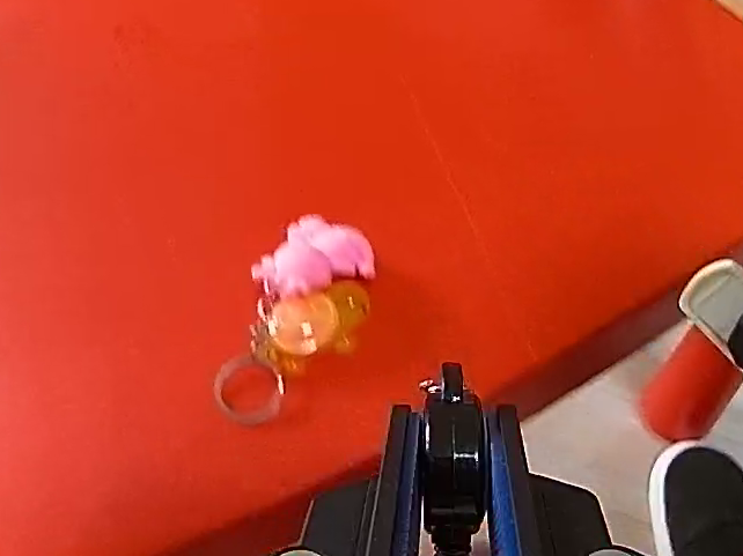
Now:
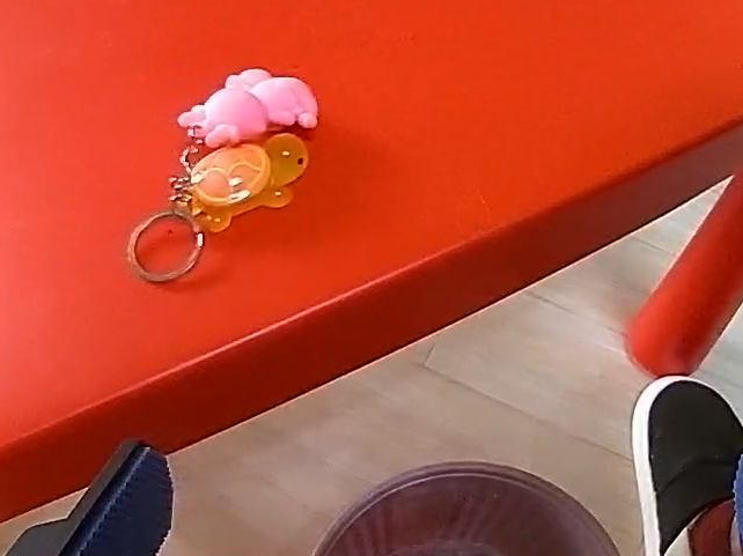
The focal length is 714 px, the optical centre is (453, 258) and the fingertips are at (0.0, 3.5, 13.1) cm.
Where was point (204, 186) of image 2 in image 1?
[280, 335]
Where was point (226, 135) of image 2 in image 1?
[297, 289]
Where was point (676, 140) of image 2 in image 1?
[691, 261]
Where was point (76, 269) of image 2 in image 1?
[165, 410]
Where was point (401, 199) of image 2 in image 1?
[453, 339]
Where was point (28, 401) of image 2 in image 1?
[130, 533]
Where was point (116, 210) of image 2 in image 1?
[197, 355]
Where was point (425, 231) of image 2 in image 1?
[477, 368]
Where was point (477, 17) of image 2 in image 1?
[506, 150]
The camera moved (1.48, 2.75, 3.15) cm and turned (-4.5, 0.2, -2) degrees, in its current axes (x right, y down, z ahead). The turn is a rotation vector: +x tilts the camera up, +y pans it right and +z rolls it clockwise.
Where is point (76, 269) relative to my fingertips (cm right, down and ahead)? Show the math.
Same point in image 1: (165, 410)
Lens distortion: too large to triangulate
Depth: about 19.8 cm
Right of the camera: about -11.6 cm
Down from the camera: about 0.4 cm
From the fingertips = (right, down, depth) - fingertips = (-11.6, 0.4, 19.8) - (0.0, 3.5, 13.1) = (-11.6, -3.1, 6.7) cm
If I closed now, would that point be between the fingertips? no
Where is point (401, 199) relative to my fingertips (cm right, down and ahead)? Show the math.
Same point in image 1: (453, 339)
Lens distortion: small
Corrected for the turn = (453, 339) rotated by (4.5, -0.2, 2) degrees = (449, 283)
Shift in y = 283 - 199 = 84 px
Pixels from centre = 283 - 258 = 25 px
Depth = (focal length * move down - pixels from centre * move ahead) / shift = (714 * 2.75 - 25 * 3.15) / 84 = (1963.5 - 78.75) / 84 = 1884.75 / 84 = 22.4 cm
Right of the camera = (x - centre x) * depth / focal length = (401 - 453) * 22.4 / 714 = -1.6 cm
Down from the camera = (y - centre y) * depth / focal length = (199 - 258) * 22.4 / 714 = -1.9 cm
From the fingertips = (right, down, depth) - fingertips = (-1.6, -1.9, 22.4) - (0.0, 3.5, 13.1) = (-1.6, -5.4, 9.3) cm
If I closed now, would that point be between the fingertips? no
